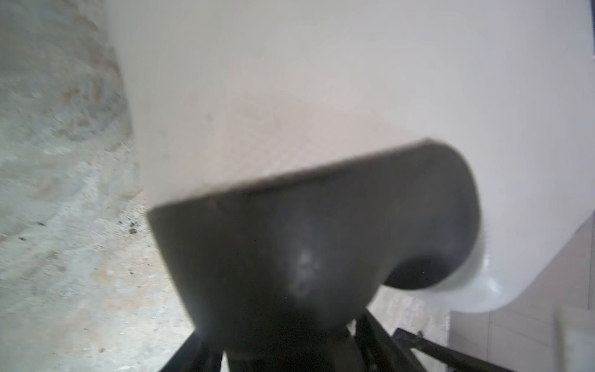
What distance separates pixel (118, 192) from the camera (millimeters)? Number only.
200

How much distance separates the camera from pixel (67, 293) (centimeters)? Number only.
18.5

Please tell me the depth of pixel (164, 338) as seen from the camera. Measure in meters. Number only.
0.219

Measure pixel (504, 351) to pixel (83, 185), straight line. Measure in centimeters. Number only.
73.4

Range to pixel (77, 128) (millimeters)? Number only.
186

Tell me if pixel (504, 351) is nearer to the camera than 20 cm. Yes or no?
no

